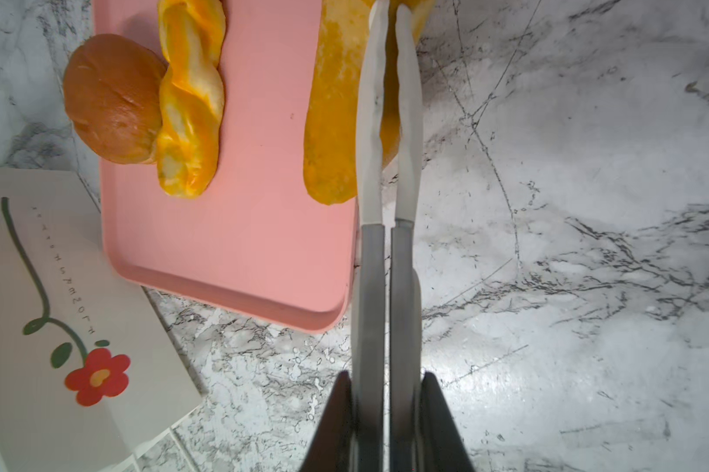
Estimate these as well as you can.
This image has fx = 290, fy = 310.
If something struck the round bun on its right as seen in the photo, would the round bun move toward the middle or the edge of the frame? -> The edge.
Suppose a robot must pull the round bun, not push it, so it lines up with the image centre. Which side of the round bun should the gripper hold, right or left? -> Right.
